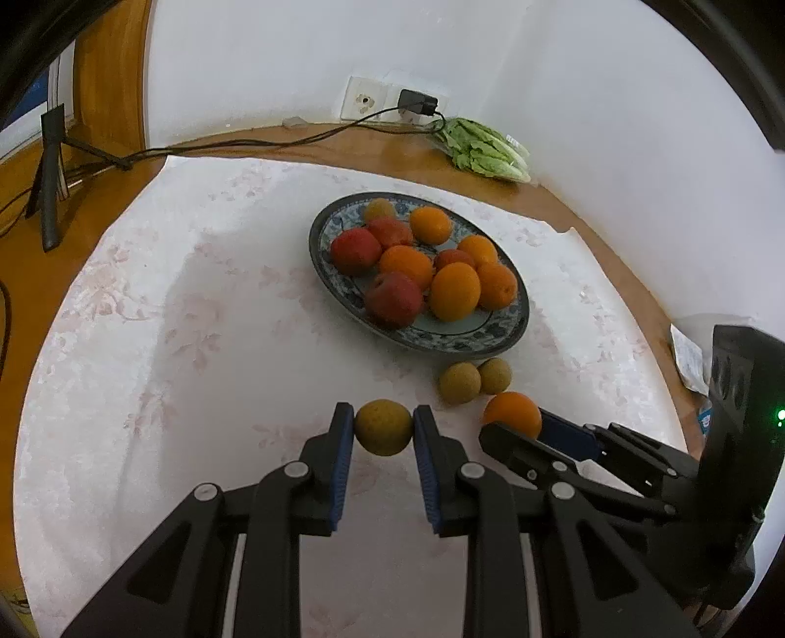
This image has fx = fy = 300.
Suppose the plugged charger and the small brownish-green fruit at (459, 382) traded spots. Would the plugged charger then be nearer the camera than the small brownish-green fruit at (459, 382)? yes
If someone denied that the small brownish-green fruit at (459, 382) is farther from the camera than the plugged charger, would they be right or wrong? right
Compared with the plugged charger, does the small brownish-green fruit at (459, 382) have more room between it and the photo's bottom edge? no
